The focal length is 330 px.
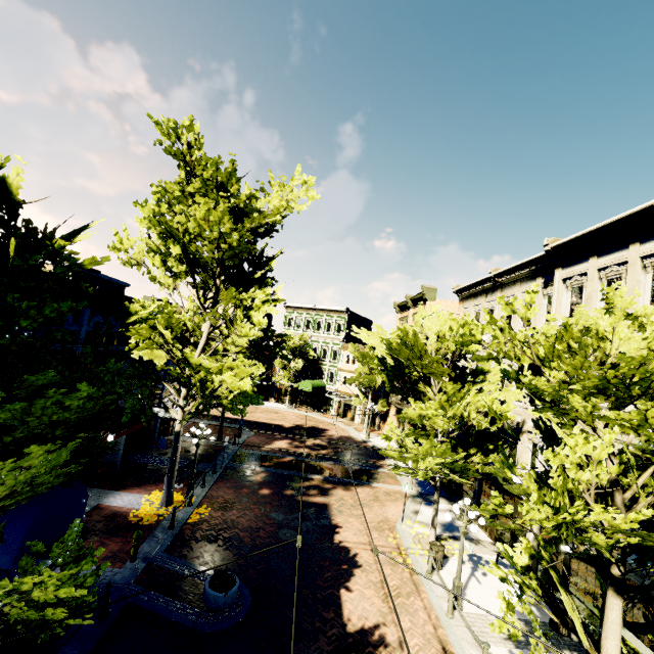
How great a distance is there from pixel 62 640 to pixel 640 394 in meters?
13.9

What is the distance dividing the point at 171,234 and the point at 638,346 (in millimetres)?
14422

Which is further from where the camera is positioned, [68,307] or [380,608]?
[380,608]

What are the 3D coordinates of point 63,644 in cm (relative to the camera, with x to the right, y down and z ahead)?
(-601, 725, 747)

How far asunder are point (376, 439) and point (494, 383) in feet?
69.2

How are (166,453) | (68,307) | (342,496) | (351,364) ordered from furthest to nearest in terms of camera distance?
(351,364) → (166,453) → (342,496) → (68,307)

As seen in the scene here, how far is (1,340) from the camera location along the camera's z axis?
16.7 feet

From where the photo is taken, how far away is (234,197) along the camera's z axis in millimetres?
13750

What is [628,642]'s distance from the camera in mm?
7324

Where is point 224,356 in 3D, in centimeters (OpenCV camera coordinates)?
(-500, 142, 1591)

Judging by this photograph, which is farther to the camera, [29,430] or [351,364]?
[351,364]

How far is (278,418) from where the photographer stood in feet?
122

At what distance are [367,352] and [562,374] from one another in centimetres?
2829

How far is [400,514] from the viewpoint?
59.5 ft

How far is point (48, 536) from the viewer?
7199 millimetres

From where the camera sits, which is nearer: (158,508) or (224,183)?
(224,183)

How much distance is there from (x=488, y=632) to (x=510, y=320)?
13.5m

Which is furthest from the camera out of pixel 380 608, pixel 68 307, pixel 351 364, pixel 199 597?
pixel 351 364

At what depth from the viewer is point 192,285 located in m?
46.9

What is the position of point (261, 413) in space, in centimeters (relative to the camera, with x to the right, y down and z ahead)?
(-775, 1016, 3847)

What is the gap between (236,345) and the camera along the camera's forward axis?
984 inches

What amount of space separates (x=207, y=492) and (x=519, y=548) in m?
14.6

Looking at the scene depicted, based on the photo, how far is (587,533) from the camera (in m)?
5.67
